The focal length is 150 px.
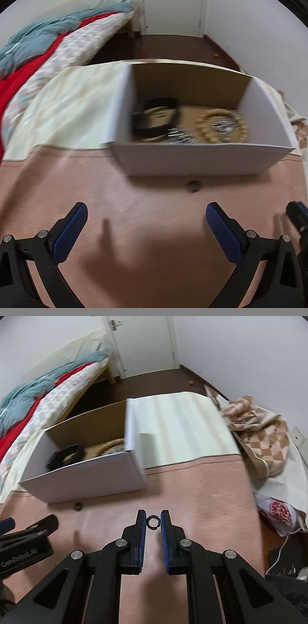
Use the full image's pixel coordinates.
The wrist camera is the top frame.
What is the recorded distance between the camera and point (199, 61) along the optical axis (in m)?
1.142

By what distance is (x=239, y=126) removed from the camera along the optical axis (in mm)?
189

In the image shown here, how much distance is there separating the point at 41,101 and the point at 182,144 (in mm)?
312

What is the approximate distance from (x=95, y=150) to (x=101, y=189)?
51 millimetres

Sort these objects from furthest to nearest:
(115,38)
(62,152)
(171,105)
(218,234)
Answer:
(115,38)
(171,105)
(62,152)
(218,234)

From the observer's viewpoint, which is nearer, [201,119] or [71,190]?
[71,190]

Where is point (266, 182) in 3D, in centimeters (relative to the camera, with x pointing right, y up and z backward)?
(15.4, -3.6, -15.1)

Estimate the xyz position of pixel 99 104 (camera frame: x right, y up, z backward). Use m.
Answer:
(-0.081, 0.077, -0.203)

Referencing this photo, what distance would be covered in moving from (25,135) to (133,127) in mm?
212

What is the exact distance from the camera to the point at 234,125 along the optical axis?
0.189m

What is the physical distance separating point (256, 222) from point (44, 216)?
0.262m

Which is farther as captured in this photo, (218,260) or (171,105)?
(171,105)

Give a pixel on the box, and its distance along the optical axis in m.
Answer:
[204, 161], 0.119 m

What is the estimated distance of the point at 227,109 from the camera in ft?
0.676

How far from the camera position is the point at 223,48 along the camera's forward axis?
1.196 metres

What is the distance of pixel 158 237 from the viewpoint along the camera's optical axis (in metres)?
0.127

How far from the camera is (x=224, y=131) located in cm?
18.5

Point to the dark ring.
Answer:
(193,185)

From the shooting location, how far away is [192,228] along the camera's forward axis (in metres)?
0.131
